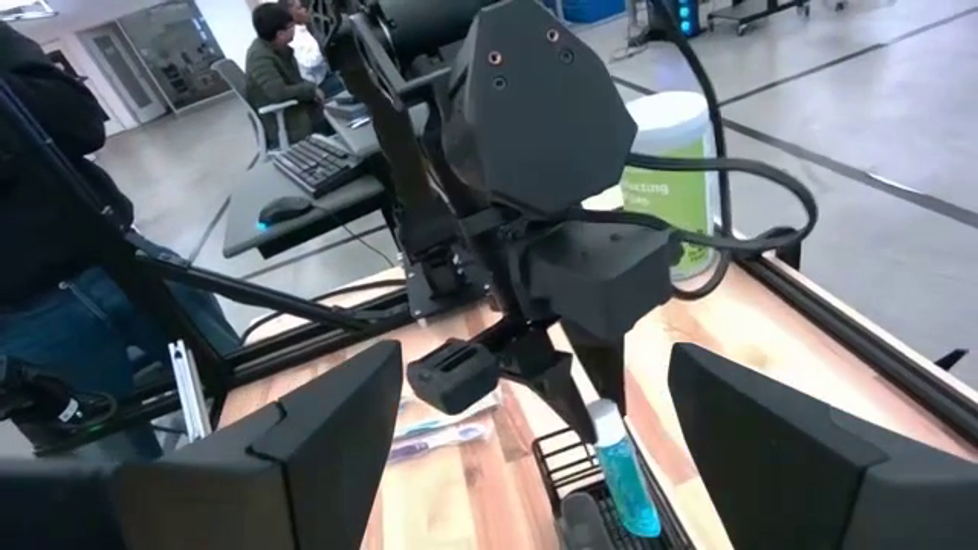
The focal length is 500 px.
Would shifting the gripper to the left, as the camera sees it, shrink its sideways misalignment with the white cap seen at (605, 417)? No.
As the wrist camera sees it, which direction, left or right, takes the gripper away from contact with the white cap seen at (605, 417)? Left.
